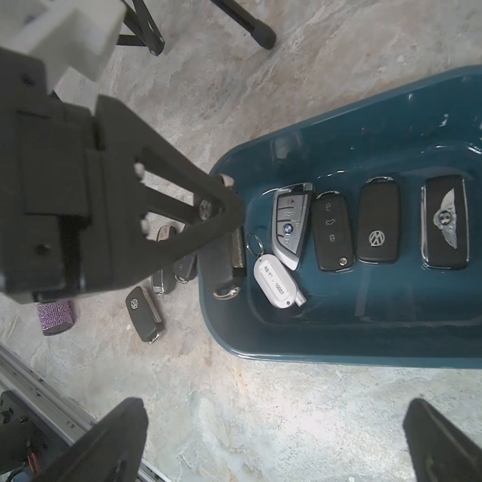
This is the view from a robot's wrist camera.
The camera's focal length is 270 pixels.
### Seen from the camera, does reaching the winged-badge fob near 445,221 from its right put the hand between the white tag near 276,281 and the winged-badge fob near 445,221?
No

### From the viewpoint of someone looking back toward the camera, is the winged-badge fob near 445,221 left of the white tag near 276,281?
Yes

